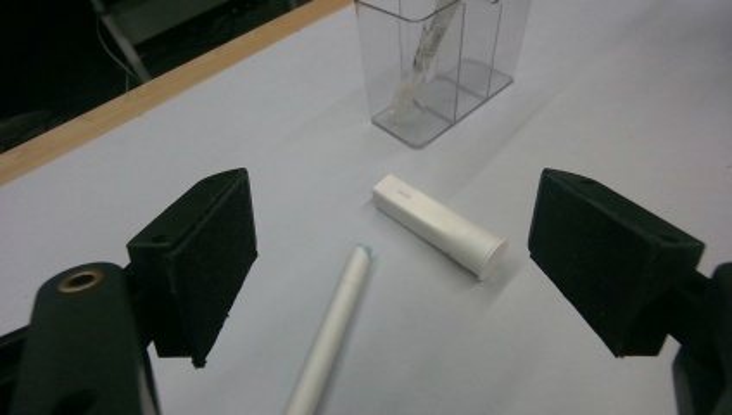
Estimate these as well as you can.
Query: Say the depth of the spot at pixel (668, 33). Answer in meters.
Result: 0.354 metres
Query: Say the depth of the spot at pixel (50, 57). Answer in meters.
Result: 1.384 metres
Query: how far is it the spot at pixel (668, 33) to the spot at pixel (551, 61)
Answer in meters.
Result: 0.117 metres
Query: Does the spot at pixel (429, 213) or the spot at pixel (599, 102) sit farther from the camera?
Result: The spot at pixel (599, 102)
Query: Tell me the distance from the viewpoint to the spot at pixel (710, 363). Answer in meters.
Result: 0.062 metres
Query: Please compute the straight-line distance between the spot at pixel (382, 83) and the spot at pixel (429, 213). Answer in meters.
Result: 0.110 metres
